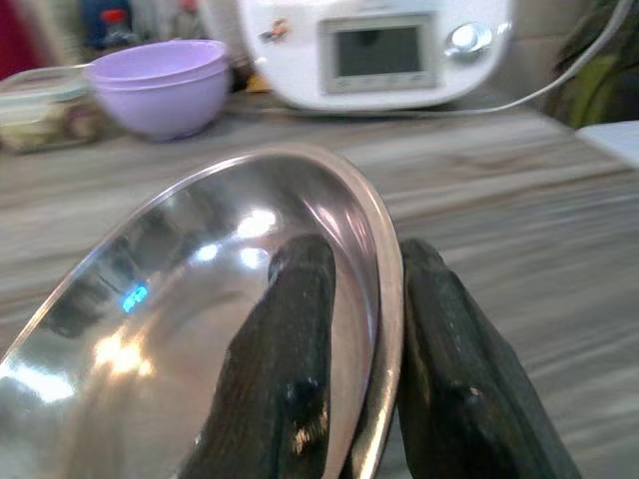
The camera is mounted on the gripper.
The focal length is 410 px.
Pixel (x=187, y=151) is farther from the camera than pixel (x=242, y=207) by 23 cm.
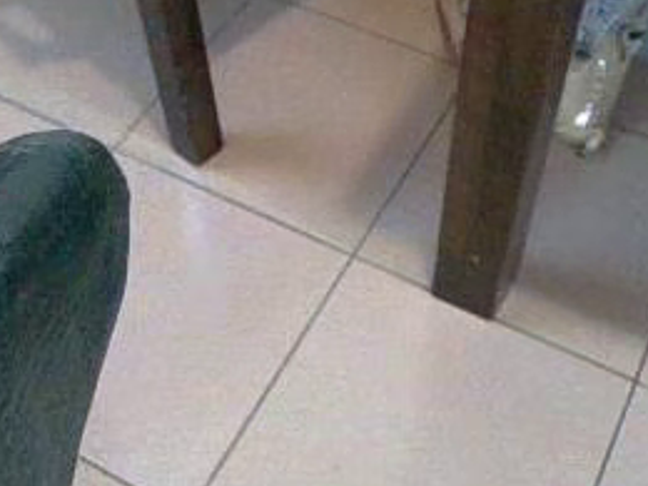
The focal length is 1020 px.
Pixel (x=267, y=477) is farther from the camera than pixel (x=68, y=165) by 76 cm.
